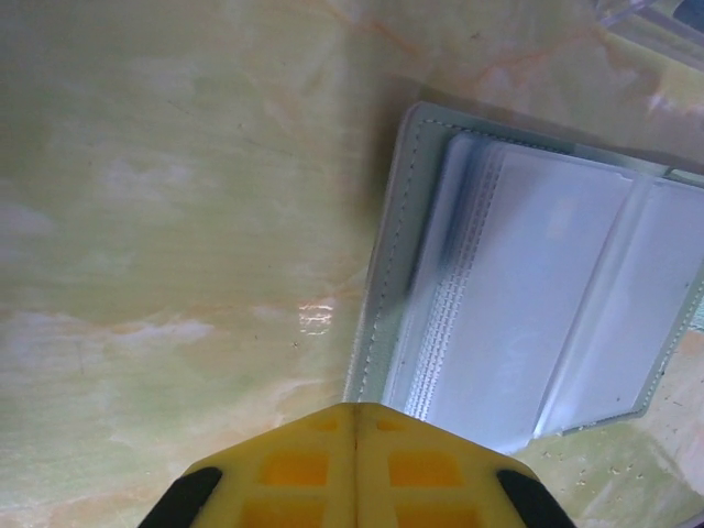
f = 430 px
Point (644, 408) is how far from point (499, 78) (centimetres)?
16.9 centimetres
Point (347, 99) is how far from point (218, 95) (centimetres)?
2.5 centimetres
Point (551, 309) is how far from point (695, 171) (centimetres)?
8.7 centimetres
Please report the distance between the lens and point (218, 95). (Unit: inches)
3.0 inches
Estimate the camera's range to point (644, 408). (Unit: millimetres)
190 millimetres
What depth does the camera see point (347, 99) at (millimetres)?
87 millimetres
